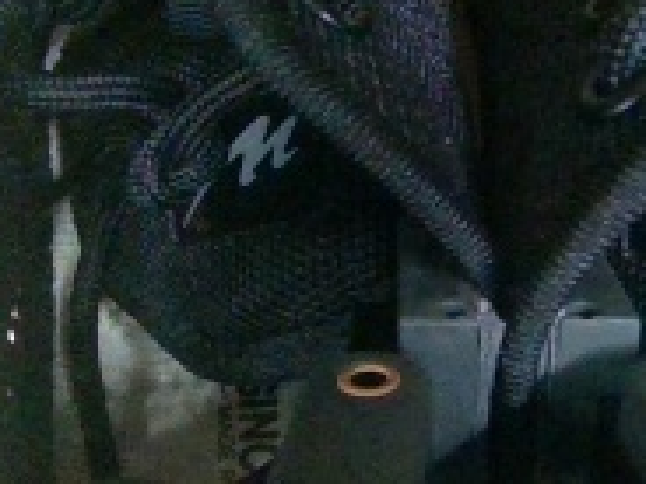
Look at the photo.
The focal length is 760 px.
Along the camera's viewing axis, the point at 535,436 is eight centimetres out.
A straight line from the point at 475,370 to the point at 563,327 would be one centimetre long.
In the real scene, the point at 342,482 and the point at 535,436 are separated by three centimetres, point to point.
